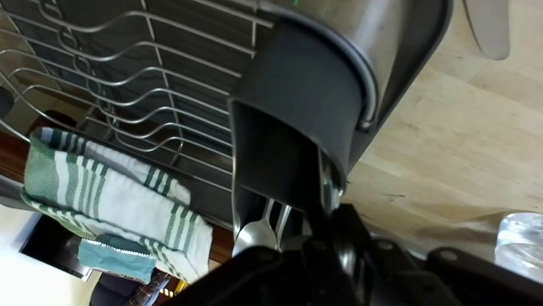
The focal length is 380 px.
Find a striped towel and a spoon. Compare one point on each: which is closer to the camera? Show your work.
Striped towel: pixel (102, 192), depth ≈ 43.5 cm
Spoon: pixel (257, 234), depth ≈ 30.7 cm
Comparison: 30.7 < 43.5
Closer: spoon
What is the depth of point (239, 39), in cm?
26.9
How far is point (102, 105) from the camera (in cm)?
44.2
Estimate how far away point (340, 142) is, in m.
0.149
